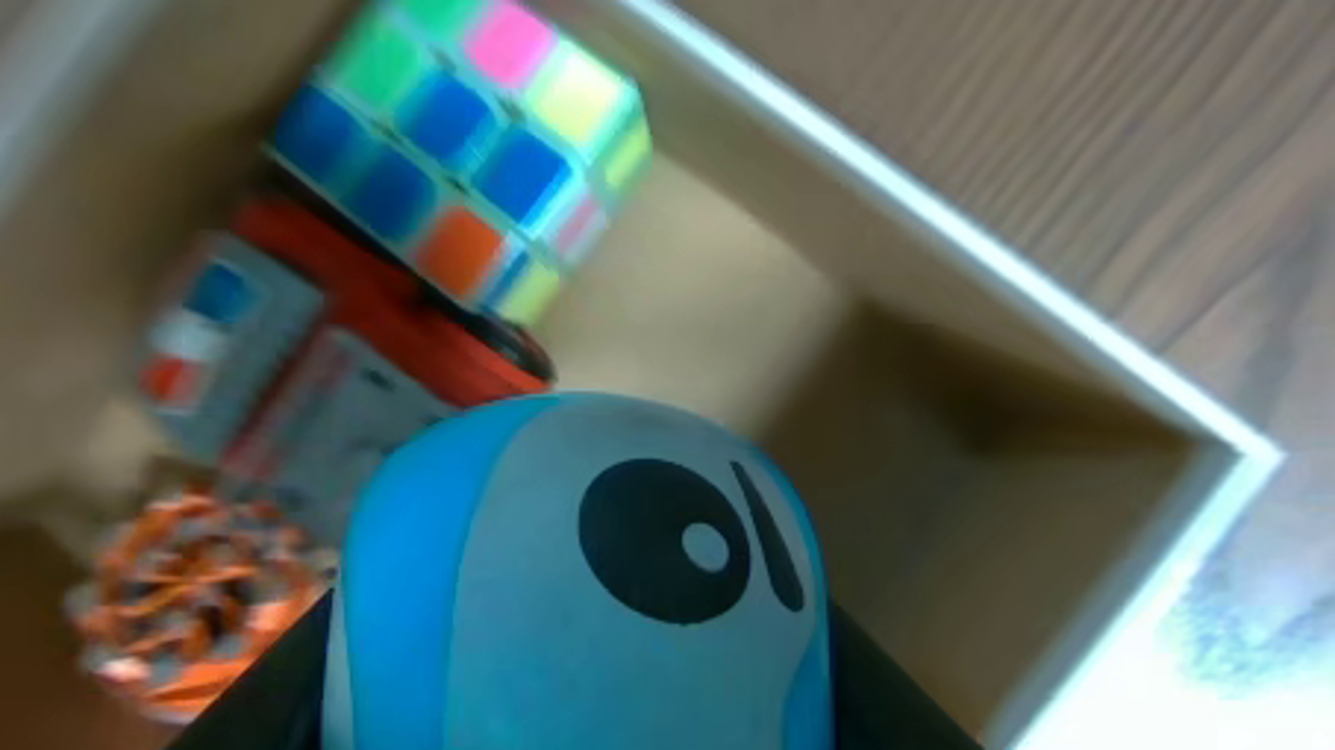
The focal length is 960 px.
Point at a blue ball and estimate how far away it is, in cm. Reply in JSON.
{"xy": [574, 672], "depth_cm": 6.7}
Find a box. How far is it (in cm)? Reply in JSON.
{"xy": [1024, 475], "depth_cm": 19.9}
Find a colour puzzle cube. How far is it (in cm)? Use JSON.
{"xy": [463, 127], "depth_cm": 19.0}
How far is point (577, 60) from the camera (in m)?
0.189
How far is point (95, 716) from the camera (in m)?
0.212
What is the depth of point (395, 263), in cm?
19.6
